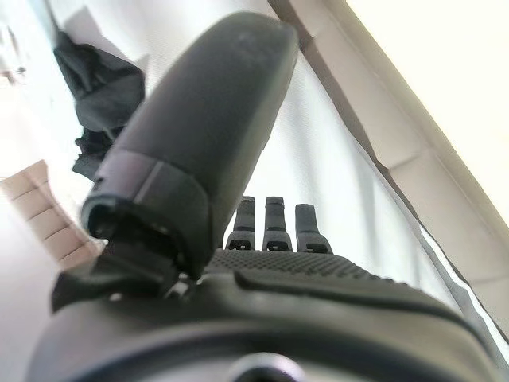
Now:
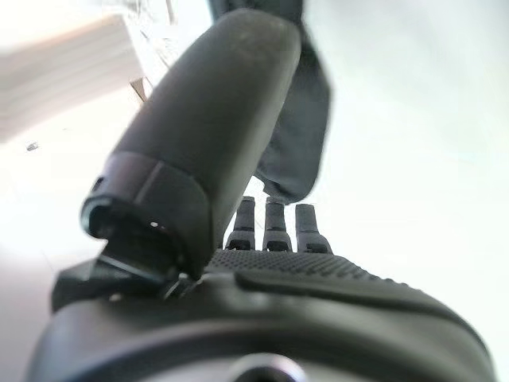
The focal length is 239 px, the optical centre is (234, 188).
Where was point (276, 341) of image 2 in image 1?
on the gripper
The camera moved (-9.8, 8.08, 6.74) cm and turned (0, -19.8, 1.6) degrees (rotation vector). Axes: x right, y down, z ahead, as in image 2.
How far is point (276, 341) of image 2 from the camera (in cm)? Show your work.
Same point in image 1: it moves with the camera, so can't triangulate
Estimated depth: about 4.3 cm
